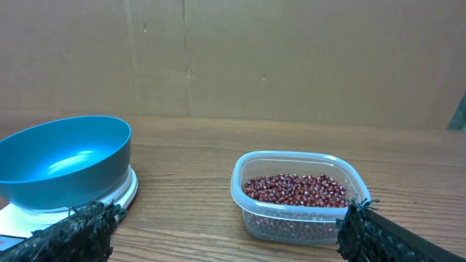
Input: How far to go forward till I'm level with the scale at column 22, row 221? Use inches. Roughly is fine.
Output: about 6 inches
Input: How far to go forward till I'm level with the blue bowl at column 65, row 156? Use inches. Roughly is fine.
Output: about 10 inches
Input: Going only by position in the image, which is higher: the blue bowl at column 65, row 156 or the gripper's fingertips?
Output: the blue bowl at column 65, row 156
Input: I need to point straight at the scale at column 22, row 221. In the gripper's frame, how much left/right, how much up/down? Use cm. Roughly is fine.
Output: left 26 centimeters, down 16 centimeters
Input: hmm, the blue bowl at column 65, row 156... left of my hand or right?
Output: left
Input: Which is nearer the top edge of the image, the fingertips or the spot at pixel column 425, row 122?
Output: the spot at pixel column 425, row 122
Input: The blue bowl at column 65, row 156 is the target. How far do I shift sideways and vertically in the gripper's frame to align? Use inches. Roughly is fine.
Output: left 10 inches, down 5 inches
